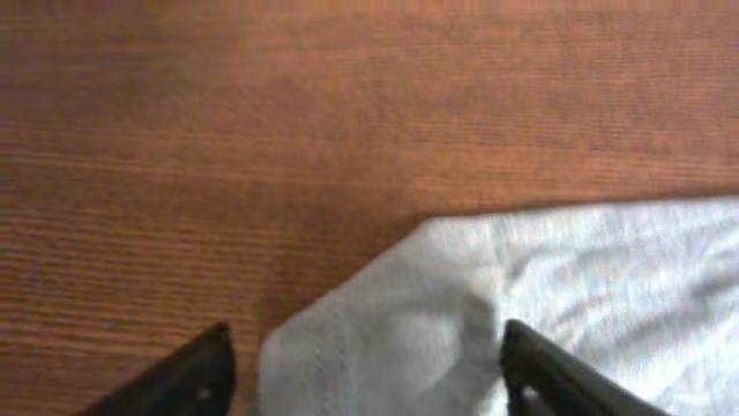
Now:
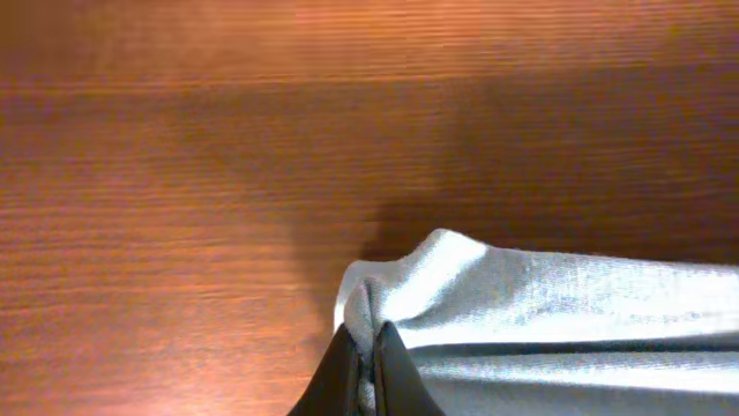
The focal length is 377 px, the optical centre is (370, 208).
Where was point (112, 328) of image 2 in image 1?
out of view
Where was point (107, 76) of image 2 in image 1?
[163, 326]
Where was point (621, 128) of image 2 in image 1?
out of view
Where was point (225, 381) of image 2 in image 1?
out of view
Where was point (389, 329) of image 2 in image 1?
on the gripper
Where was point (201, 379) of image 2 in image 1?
out of view
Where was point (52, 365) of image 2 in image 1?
out of view
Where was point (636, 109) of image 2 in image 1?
out of view
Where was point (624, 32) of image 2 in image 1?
out of view
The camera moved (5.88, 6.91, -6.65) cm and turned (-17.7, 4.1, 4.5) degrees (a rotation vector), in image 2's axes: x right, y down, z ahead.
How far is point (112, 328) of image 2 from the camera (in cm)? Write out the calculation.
Match in image 1: out of view, so can't triangulate
Estimated depth ≈ 18.9 cm
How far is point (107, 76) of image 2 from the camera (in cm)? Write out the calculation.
Match in image 1: (163, 326)
Lens distortion: small
Corrected for the turn = (163, 326) rotated by (17.7, -4.1, -4.5) degrees = (144, 225)
Parallax in y = 225 - 76 = 149 px
Pixels from centre = 225 - 208 = 17 px
Depth = (focal length · move down - pixels from centre · move ahead) / parallax = (377 · 6.91 - 17 · (-6.65)) / 149 = (2605.07 - (-113.05)) / 149 = 2718.12 / 149 = 18.2 cm
